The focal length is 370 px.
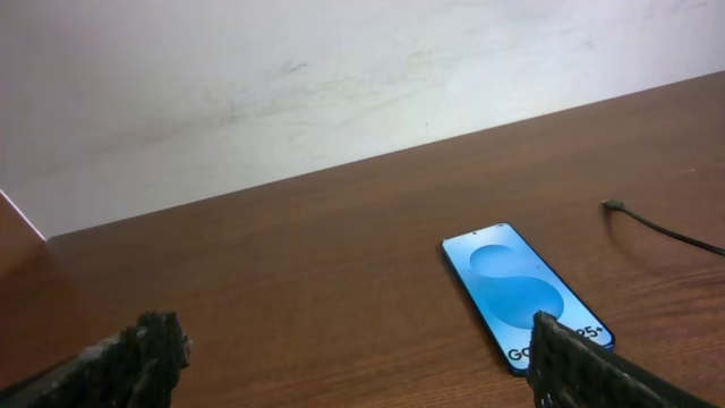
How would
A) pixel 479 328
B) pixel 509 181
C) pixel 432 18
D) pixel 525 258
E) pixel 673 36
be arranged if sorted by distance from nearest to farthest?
pixel 479 328 < pixel 525 258 < pixel 509 181 < pixel 432 18 < pixel 673 36

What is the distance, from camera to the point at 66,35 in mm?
508

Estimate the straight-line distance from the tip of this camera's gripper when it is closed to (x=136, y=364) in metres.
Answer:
0.050

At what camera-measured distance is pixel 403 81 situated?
571 mm

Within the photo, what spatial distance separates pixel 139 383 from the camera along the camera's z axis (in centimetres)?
7.8

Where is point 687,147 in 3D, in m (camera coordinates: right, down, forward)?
(0.386, -0.068, 0.434)

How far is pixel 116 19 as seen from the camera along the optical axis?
50.3 centimetres

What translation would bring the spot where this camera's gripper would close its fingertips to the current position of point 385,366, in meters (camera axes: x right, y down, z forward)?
(0.018, 0.089, 0.184)

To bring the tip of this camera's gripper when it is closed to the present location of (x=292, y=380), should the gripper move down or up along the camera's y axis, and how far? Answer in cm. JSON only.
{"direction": "down", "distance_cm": 10.4}

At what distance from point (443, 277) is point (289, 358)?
0.509 ft

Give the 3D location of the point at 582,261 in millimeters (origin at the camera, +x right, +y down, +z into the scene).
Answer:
(194, 50, 322)

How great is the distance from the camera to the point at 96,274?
0.502 m

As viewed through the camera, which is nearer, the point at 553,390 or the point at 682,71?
the point at 553,390

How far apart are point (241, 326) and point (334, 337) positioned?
0.098 metres

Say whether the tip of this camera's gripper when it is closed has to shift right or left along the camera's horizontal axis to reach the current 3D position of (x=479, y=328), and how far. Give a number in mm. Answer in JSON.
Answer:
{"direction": "right", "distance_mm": 93}

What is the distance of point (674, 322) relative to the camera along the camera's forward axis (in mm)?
256

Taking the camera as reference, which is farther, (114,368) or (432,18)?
(432,18)

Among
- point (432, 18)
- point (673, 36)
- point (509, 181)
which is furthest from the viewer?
point (673, 36)

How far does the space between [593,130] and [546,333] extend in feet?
1.771

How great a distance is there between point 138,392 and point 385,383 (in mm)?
219

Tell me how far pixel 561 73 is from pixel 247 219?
0.539 m

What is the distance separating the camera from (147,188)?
2.059 feet

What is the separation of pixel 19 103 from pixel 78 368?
0.695 metres

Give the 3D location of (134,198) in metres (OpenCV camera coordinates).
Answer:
(-0.398, -0.010, 0.635)

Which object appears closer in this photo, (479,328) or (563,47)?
(479,328)

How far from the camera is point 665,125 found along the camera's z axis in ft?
1.619

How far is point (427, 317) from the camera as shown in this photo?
1.014 ft
